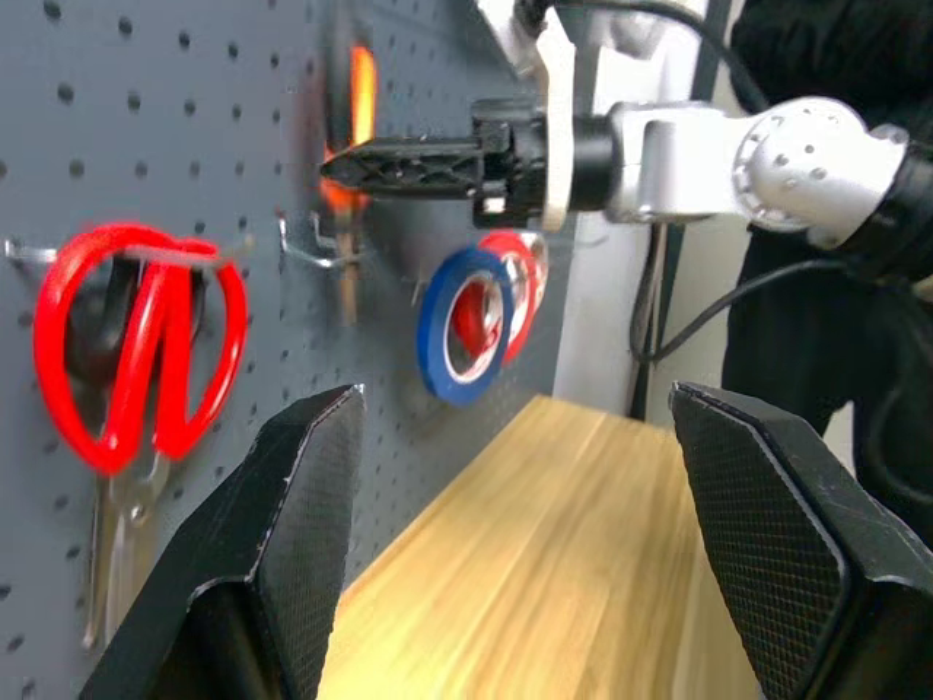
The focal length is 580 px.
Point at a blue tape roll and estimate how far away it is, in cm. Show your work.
Position in the image: (468, 263)
Edges: (452, 403), (477, 250)
Apparent span = sqrt((477 - 452)**2 + (403 - 250)**2) = 155 px
Physical span ~ 10.6 cm
Depth = focal length * physical span / apparent span = 580 * 10.6 / 155 = 39.7 cm
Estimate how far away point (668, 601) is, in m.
0.439
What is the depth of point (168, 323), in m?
0.195
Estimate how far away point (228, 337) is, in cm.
23.7
